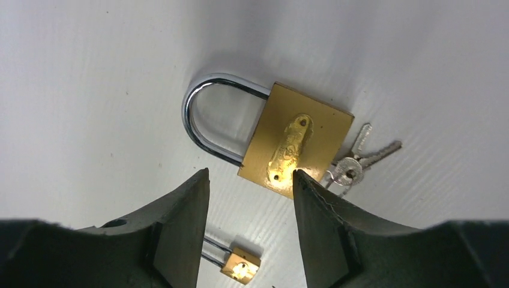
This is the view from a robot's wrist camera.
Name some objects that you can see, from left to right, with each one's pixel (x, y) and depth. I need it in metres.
- brass padlock: [240, 266]; 0.216 m
- brass padlock: [295, 130]; 0.150 m
- silver key: [349, 170]; 0.171 m

